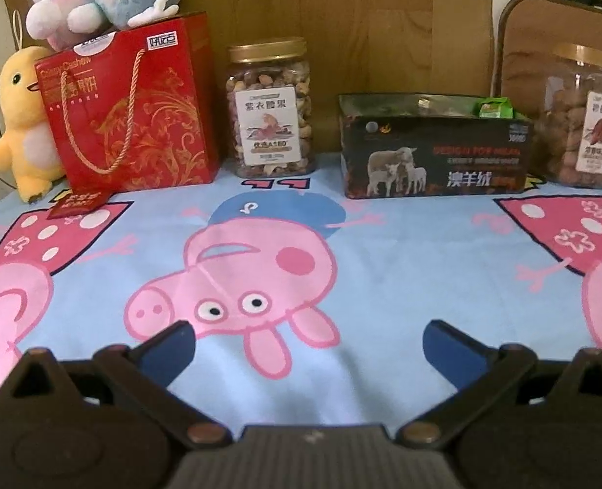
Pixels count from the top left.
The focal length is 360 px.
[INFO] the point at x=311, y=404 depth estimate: 0.180 meters
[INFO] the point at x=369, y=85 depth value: 0.456 meters
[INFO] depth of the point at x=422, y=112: 0.397 meters
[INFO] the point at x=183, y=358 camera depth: 0.122 meters
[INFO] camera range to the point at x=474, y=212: 0.313 meters
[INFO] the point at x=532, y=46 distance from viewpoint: 0.373 meters
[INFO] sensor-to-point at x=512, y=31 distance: 0.371 meters
